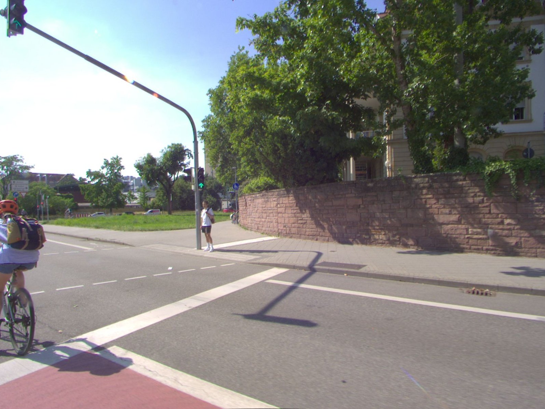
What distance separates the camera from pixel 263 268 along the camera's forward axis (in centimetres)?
909

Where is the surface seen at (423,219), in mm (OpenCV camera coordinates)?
(4852, 469, 10882)

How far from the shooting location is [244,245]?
14.0 metres

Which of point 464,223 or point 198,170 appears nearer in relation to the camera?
point 464,223

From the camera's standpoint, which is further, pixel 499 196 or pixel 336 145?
pixel 336 145

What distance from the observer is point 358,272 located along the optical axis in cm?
804

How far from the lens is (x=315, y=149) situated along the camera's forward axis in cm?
1474

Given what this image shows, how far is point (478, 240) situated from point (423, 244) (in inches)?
59.9

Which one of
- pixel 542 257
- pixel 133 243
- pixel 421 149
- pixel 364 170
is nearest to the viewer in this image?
pixel 542 257

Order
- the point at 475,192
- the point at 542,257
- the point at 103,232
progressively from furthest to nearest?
1. the point at 103,232
2. the point at 475,192
3. the point at 542,257

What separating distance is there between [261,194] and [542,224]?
41.9 feet

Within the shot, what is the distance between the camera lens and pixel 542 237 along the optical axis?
893cm

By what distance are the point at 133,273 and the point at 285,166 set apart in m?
7.54

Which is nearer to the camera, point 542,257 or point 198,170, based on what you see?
point 542,257

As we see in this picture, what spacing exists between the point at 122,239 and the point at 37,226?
14.7 meters

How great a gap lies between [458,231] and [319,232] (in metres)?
5.48

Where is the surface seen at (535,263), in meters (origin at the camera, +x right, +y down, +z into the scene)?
(6.50, 1.41, 8.45)

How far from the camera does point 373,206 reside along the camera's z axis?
1220cm

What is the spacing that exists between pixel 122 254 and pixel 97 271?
3705 millimetres

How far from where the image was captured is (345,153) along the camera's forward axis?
47.5 ft

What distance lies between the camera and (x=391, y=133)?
11.5m

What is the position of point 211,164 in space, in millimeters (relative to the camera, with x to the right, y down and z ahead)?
(-6848, -4285, 37342)

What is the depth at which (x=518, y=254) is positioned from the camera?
9.24 m
